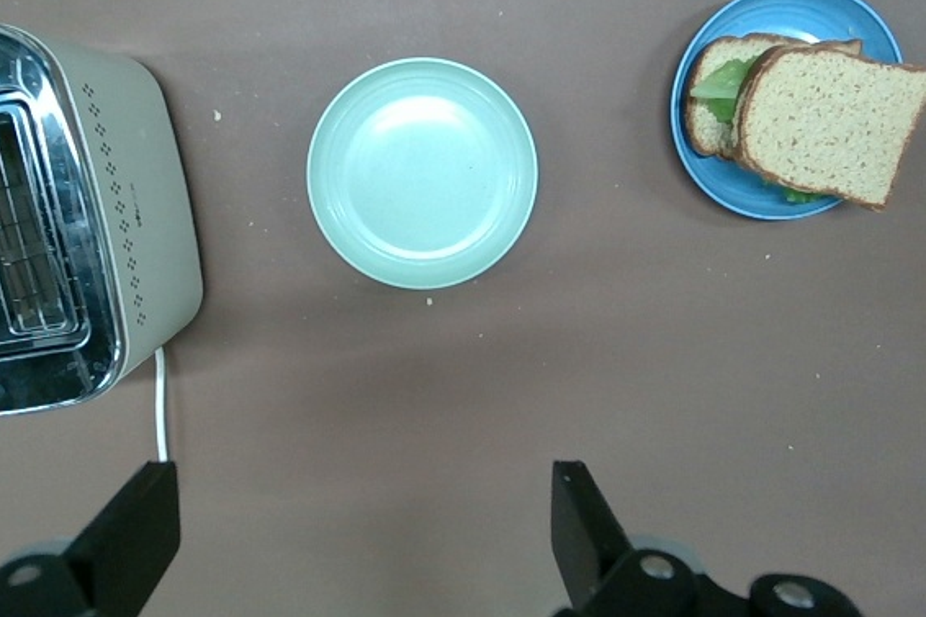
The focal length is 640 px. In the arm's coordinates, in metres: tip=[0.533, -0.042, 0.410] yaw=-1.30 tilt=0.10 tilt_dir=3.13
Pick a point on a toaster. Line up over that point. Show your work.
Toaster: pixel (40, 252)
Going straight down, the gripper lands at: (409, 219)
Offset right in the picture ≈ -0.235 m
Offset up in the picture ≈ 0.008 m (measured in the arm's xy plane; from this camera angle, the point appears below the landing spot)
Picture right, in the arm's axes = (cos(yaw), sin(yaw)) = (cos(-1.30), sin(-1.30)) = (0.267, -0.964)
Picture up, in the arm's axes = (-sin(yaw), cos(yaw)) = (0.964, 0.267)
Move = offset right × picture right + offset up × picture up = -0.235 × (0.267, -0.964) + 0.008 × (0.964, 0.267) = (-0.055, 0.229) m
New position = tip + move = (0.533, -0.042) + (-0.055, 0.229) = (0.478, 0.187) m
Distance to move = √((-0.055)² + 0.229²) = 0.236 m
Already lined up (within 0.02 m)? 0.236 ≥ 0.02, so no
